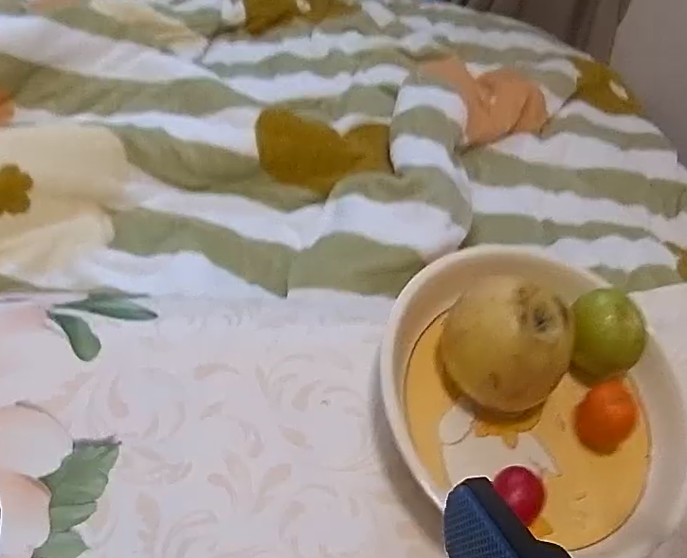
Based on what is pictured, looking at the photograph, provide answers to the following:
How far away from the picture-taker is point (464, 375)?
291mm

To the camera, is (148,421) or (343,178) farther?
(343,178)

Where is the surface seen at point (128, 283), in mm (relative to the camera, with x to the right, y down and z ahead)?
(-209, 3, 543)

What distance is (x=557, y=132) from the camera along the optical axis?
0.91 m

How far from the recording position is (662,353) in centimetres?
32.8

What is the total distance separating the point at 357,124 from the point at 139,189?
12.37 inches

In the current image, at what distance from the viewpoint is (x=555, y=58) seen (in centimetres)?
108.0

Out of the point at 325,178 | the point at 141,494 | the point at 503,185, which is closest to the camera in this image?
the point at 141,494

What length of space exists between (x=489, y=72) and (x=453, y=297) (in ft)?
2.47

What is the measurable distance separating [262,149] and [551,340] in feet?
1.57

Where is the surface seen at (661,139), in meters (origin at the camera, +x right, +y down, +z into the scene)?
(0.599, -0.259, 0.946)

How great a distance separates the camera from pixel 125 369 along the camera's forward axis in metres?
0.29

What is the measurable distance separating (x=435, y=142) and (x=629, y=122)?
0.51 m

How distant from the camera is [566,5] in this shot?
1320 mm

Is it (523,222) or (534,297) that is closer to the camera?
(534,297)

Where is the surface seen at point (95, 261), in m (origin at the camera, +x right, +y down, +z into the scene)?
(-0.253, -0.020, 0.561)

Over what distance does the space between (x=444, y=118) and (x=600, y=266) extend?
0.917 ft

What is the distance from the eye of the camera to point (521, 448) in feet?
0.97

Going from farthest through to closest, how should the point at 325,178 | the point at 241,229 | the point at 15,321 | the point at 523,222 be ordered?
the point at 523,222
the point at 325,178
the point at 241,229
the point at 15,321

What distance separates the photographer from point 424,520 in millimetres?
266

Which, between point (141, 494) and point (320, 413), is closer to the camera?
point (141, 494)

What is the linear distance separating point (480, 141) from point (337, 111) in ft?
0.71

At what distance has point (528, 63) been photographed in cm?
102.9
